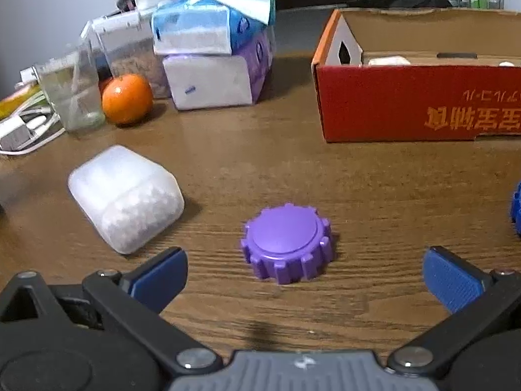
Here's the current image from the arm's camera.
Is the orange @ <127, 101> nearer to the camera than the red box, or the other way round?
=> the red box
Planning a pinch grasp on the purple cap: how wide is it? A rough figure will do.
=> around 5 centimetres
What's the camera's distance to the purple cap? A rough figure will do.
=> around 20 centimetres
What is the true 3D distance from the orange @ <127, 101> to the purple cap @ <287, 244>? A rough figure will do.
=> around 30 centimetres
